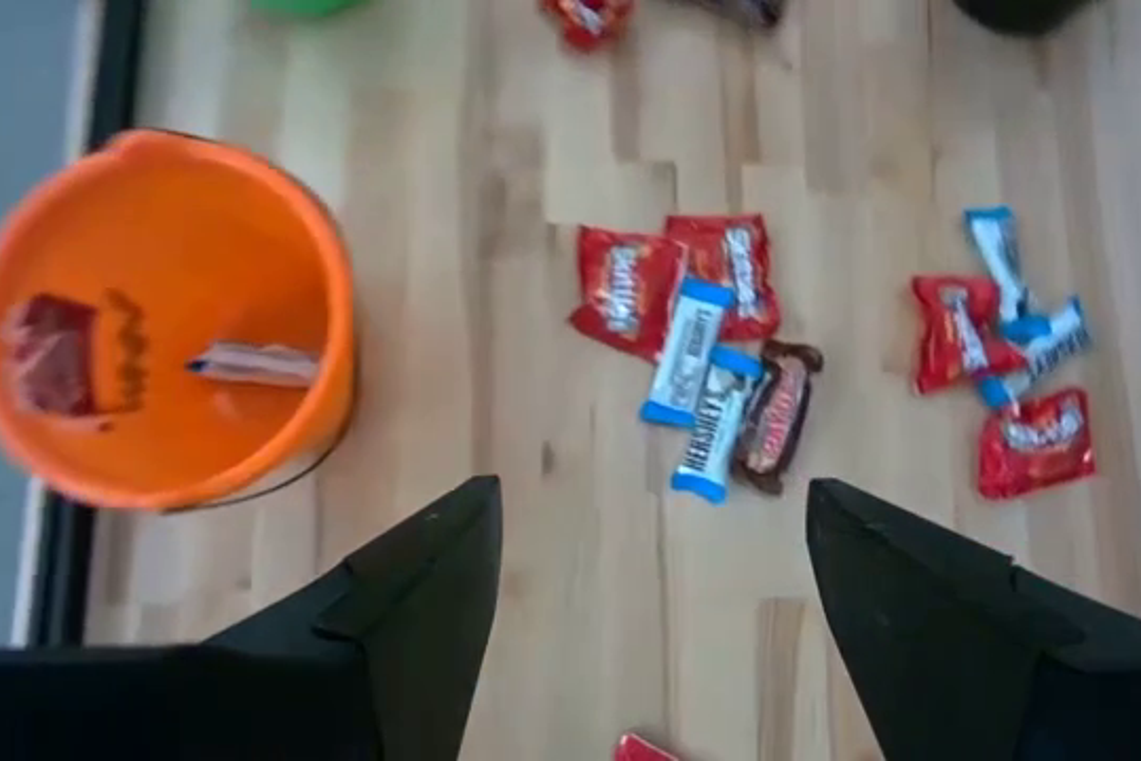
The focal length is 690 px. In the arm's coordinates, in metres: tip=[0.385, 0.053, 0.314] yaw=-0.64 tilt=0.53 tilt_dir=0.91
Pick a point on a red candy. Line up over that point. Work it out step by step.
Red candy: at (45, 351)
Spot straight below the gripper: (608, 510)
Offset right in the image: about -0.274 m
Offset up in the image: about 0.074 m
Image right, in the arm's axes = (cos(yaw), sin(yaw)) = (cos(-0.64), sin(-0.64)) = (0.802, -0.597)
Image up, in the arm's axes = (-sin(yaw), cos(yaw)) = (0.597, 0.802)
Move = offset right * image right + offset up * image up = -0.274 * (0.802, -0.597) + 0.074 * (0.597, 0.802) = (-0.176, 0.223) m
Goal = tip + move = (0.385, 0.053) + (-0.176, 0.223) = (0.209, 0.276) m
Length of the move = sqrt((-0.176)^2 + 0.223^2) = 0.284 m
Lined up before the move (within 0.02 m)? 0.284 >= 0.02, so no
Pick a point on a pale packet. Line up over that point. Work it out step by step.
Pale packet: at (252, 364)
Spot straight below the gripper: (608, 510)
Offset right in the image: about -0.213 m
Offset up in the image: about 0.085 m
Image right, in the arm's axes = (cos(yaw), sin(yaw)) = (cos(-0.64), sin(-0.64)) = (0.802, -0.597)
Image up, in the arm's axes = (-sin(yaw), cos(yaw)) = (0.597, 0.802)
Move = offset right * image right + offset up * image up = -0.213 * (0.802, -0.597) + 0.085 * (0.597, 0.802) = (-0.120, 0.195) m
Goal = tip + move = (0.385, 0.053) + (-0.120, 0.195) = (0.265, 0.248) m
Length of the move = sqrt((-0.120)^2 + 0.195^2) = 0.229 m
Lined up before the move (within 0.02 m)? 0.229 >= 0.02, so no
